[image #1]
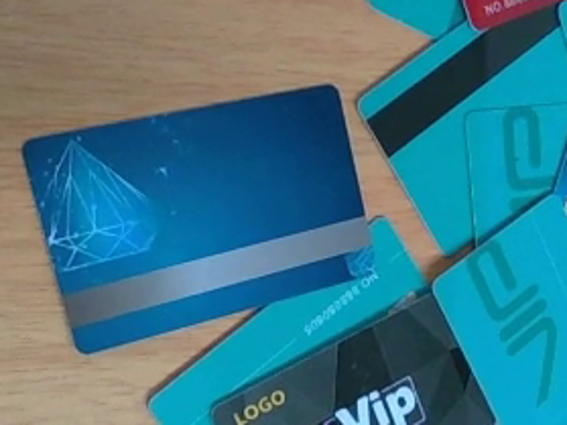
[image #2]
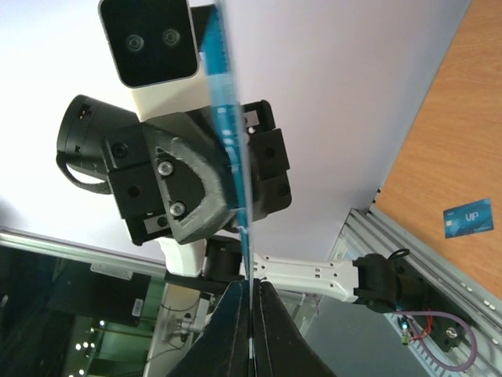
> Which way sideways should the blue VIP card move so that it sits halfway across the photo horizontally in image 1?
Right.
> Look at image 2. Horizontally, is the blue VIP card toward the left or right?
Right.
